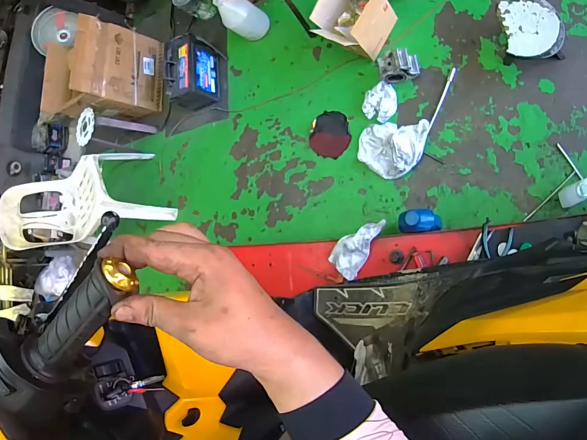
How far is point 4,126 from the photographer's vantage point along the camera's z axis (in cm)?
169.1

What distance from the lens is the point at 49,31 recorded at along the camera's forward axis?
1.710 meters

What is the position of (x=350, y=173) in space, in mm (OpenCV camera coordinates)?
(203, -159, 1255)

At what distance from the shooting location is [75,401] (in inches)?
10.10

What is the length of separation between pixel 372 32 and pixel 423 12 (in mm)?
215

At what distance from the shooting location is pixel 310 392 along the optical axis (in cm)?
23.6

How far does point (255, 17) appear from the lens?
134.0 cm

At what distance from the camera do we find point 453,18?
1.011m

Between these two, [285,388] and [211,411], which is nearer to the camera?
[285,388]

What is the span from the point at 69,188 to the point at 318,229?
49.49 inches

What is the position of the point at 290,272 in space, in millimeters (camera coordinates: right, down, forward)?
(-9, 176, 1216)

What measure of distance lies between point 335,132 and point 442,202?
0.460 metres

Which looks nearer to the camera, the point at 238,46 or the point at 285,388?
the point at 285,388

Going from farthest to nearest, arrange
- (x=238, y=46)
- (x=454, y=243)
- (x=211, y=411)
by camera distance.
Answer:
(x=238, y=46), (x=454, y=243), (x=211, y=411)

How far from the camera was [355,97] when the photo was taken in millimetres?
1232

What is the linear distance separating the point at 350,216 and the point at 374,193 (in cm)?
11.7

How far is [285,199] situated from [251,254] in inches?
10.27

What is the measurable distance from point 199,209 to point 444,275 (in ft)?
4.062

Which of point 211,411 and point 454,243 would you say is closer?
point 211,411

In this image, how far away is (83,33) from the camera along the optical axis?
1.361m

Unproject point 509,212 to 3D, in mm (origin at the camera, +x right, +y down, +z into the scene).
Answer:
(663, -13, 961)

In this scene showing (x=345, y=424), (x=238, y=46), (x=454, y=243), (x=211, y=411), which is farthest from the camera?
(x=238, y=46)

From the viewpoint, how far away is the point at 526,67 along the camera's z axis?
0.904 m
